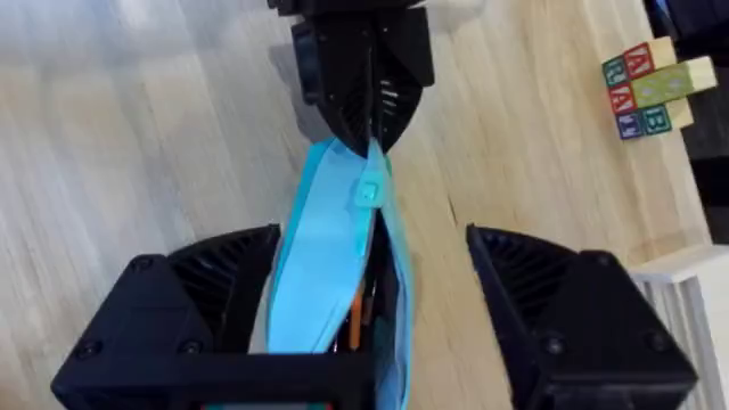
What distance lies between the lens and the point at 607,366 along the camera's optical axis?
0.10m

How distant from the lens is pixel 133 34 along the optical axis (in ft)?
1.10

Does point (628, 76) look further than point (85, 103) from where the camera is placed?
Yes

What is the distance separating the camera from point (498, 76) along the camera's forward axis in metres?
0.43

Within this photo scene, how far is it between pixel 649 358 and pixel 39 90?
401 mm

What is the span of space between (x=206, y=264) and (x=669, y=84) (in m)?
0.46

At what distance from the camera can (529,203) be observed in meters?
0.43

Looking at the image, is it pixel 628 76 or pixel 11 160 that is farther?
pixel 628 76

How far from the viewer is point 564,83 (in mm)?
453

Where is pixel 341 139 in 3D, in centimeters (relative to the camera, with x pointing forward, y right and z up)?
(29.6, -2.0, 4.2)

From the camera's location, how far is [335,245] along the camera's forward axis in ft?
0.95

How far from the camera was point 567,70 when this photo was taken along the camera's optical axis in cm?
45.6

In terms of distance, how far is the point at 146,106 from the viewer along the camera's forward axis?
1.097 ft

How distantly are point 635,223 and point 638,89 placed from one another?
0.487 ft

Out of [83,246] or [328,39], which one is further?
[83,246]

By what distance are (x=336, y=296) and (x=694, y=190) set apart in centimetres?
47.1

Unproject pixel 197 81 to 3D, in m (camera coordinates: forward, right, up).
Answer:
(0.347, -0.143, 0.098)

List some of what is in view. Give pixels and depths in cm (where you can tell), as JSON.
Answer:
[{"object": "light blue pencil pouch", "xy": [336, 251], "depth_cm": 28.9}, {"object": "orange pen", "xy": [358, 313]}]
